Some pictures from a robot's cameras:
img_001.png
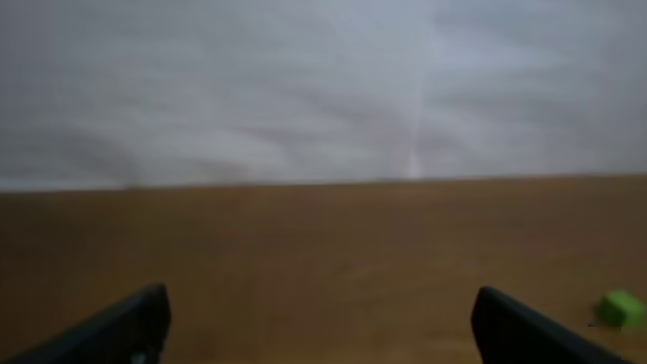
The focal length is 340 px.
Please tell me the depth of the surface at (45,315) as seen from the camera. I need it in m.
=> It's roughly 0.357 m from the lens.
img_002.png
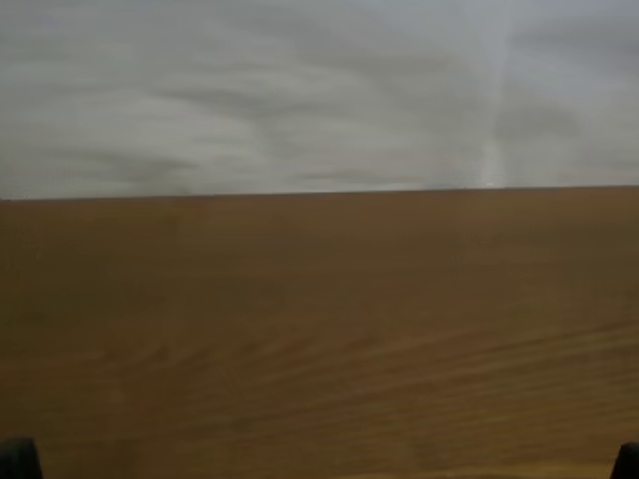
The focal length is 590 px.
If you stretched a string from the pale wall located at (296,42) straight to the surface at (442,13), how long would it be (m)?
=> It's about 0.147 m.
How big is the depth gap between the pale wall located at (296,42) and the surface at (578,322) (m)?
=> The pale wall located at (296,42) sits 0.146 m further back.
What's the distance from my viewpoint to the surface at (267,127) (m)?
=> The camera is 0.624 m from the surface at (267,127).
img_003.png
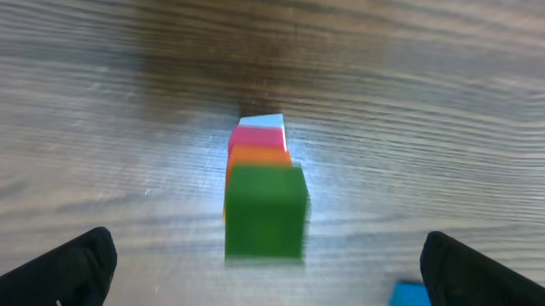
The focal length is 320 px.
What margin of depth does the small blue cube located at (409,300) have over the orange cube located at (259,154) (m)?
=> I'd say 0.093 m.
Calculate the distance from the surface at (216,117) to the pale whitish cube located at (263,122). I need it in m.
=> Around 0.032 m.
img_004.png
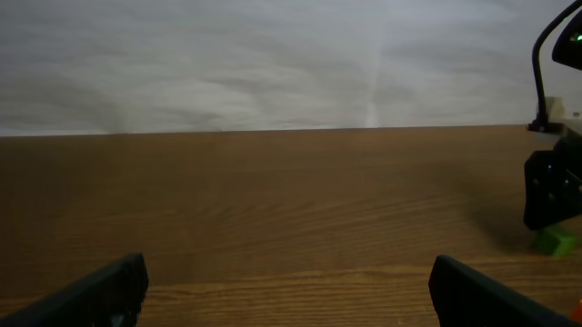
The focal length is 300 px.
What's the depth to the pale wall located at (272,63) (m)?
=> It's roughly 0.589 m from the lens.
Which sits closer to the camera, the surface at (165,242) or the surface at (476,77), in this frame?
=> That's the surface at (165,242).
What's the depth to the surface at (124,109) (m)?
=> It's about 0.607 m away.
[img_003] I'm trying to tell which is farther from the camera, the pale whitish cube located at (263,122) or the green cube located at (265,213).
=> The pale whitish cube.
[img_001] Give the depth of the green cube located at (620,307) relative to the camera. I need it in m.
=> 0.357 m from the camera.
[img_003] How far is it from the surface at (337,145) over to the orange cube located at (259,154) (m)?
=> I'd say 0.084 m.
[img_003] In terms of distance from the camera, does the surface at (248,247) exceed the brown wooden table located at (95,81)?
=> no
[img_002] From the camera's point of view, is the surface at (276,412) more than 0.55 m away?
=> no
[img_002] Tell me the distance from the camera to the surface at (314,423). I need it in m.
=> It's about 0.345 m away.
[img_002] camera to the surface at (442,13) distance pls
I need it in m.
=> 0.590 m from the camera.
